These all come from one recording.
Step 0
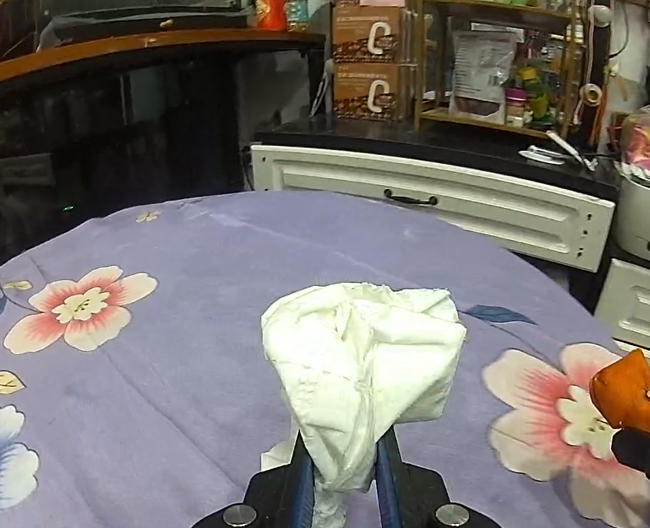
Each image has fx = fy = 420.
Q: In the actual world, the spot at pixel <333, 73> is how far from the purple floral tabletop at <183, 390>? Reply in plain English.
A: The vector from the spot at pixel <333, 73> to the purple floral tabletop at <183, 390> has a length of 101.2cm.
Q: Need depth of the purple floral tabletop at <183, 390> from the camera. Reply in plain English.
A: The distance between the camera and the purple floral tabletop at <183, 390> comes out to 26.3cm.
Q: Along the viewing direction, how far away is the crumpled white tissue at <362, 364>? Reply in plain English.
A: In this image, the depth of the crumpled white tissue at <362, 364> is roughly 11.2cm.
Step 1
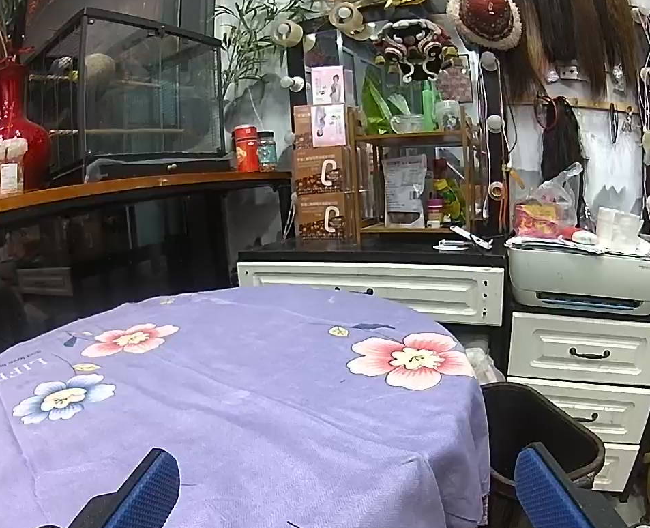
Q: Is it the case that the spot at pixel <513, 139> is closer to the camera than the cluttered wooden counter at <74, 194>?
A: no
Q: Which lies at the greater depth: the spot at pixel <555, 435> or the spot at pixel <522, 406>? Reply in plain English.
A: Between the spot at pixel <555, 435> and the spot at pixel <522, 406>, the more distant from the lens is the spot at pixel <522, 406>.
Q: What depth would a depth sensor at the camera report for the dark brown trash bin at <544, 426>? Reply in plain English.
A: The camera is separated from the dark brown trash bin at <544, 426> by 63.3cm.
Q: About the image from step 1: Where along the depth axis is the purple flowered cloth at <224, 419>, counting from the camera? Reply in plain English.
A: Seen from the camera, the purple flowered cloth at <224, 419> lies at a depth of 37.0cm.
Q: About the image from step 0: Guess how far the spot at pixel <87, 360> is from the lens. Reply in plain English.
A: Along the camera's viewing axis, the spot at pixel <87, 360> is 29.2cm out.
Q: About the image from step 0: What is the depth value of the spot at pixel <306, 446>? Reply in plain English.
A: The distance from the camera to the spot at pixel <306, 446> is 10.0cm.
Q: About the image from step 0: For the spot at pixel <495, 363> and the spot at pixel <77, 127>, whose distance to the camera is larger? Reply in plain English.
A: Between the spot at pixel <495, 363> and the spot at pixel <77, 127>, the one lying at greater depth is the spot at pixel <77, 127>.
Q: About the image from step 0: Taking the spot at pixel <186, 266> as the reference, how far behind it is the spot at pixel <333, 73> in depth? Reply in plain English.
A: Taking the spot at pixel <186, 266> as the reference, the spot at pixel <333, 73> is farther away by 64.2cm.
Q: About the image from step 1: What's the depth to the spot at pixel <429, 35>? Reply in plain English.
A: The spot at pixel <429, 35> lies at roughly 114.6cm from the camera.
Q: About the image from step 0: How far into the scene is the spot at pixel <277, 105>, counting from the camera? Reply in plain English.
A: The spot at pixel <277, 105> appears at a camera distance of 136.6cm.
